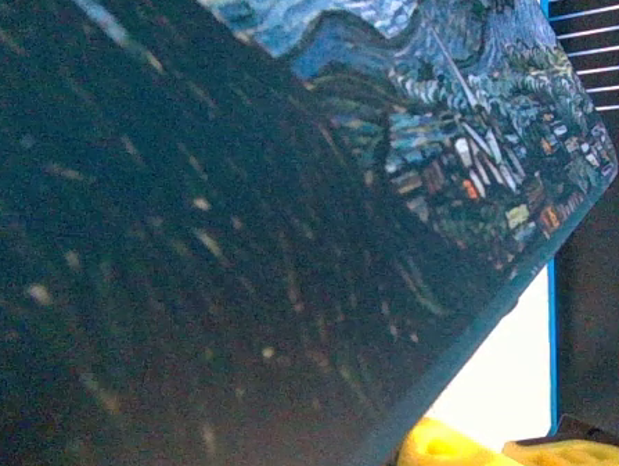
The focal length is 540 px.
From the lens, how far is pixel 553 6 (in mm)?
526

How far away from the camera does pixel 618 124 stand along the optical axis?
0.506 m

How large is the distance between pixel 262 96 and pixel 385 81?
0.069 feet

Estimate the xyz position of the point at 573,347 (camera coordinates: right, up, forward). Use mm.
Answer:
(293, -126, 566)

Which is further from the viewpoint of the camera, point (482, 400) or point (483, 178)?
point (482, 400)

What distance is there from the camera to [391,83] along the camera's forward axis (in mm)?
73

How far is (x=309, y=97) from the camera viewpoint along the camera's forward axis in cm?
6.4

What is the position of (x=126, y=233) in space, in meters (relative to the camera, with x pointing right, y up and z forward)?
(-0.015, 0.000, 0.047)

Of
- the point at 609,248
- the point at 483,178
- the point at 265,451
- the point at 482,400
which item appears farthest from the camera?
the point at 609,248

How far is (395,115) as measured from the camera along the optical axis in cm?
7.1

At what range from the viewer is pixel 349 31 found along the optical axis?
2.85 inches

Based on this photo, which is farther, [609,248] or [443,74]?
[609,248]

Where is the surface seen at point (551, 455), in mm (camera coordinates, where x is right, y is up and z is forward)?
(71, -66, 150)

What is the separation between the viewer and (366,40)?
74mm

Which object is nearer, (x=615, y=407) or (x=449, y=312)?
(x=449, y=312)

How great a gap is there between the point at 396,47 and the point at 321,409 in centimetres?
5.2

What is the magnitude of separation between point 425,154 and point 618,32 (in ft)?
1.764

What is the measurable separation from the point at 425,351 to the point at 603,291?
567 mm

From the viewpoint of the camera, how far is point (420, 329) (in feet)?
0.195

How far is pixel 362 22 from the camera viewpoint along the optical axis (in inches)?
2.94

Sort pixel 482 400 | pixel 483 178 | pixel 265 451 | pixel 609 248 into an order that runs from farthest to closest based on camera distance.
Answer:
pixel 609 248, pixel 482 400, pixel 483 178, pixel 265 451

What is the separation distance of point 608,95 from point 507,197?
0.519 m
